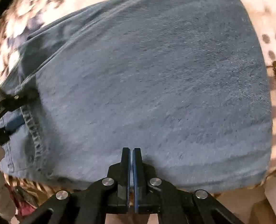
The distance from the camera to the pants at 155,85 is 0.15 metres.
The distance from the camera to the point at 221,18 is 0.11 metres.
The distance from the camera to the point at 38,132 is 0.21 metres.
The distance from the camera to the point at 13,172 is 0.25 metres.
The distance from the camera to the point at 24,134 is 0.23 metres.
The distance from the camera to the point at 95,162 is 0.18 metres.
